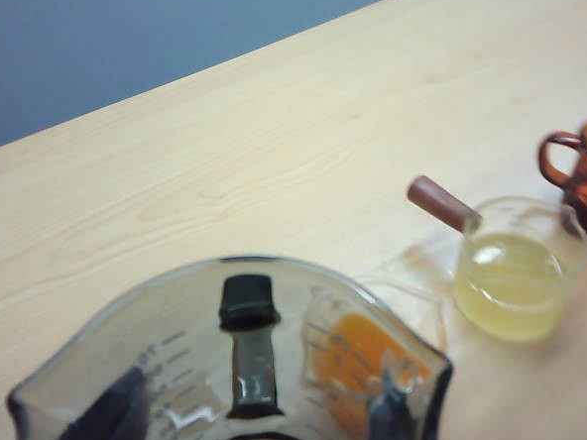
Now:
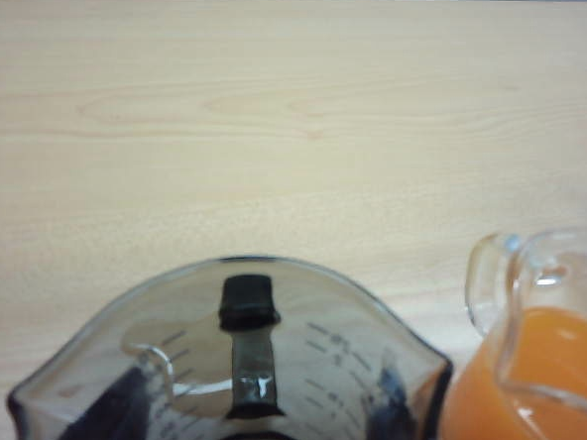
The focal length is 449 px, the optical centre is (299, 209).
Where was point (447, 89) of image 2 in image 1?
[313, 134]
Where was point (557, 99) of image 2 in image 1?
[394, 113]
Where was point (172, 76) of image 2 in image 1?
[108, 199]
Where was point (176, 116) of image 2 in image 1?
[121, 235]
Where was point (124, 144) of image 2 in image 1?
[93, 273]
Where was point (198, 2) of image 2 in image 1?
[106, 113]
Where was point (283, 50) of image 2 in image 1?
[184, 140]
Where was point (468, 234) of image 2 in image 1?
[334, 260]
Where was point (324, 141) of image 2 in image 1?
[230, 217]
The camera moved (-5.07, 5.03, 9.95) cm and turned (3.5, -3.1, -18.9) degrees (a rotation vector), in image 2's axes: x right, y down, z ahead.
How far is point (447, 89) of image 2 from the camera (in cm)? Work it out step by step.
Same point in image 1: (313, 134)
Lens distortion: small
Without the rotation = (313, 134) rotated by (-3.5, 3.1, 18.9) degrees = (356, 174)
Disparity in x = 356 - 447 = -91 px
Pixels from centre = 356 - 299 = 57 px
Depth = (focal length × move right - pixels from centre × move ahead) / disparity = (449 × (-5.07) - 57 × 9.95) / (-91) = (-2276.43 - 567.15) / (-91) = -2843.58 / (-91) = 31.2 cm
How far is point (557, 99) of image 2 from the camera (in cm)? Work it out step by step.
Same point in image 1: (394, 113)
Lens distortion: small
Without the rotation = (394, 113) rotated by (-3.5, 3.1, 18.9) degrees = (440, 180)
Disparity in x = 440 - 557 = -117 px
Pixels from centre = 440 - 299 = 141 px
Depth = (focal length × move right - pixels from centre × move ahead) / disparity = (449 × (-5.07) - 141 × 9.95) / (-117) = (-2276.43 - 1402.95) / (-117) = -3679.38 / (-117) = 31.4 cm
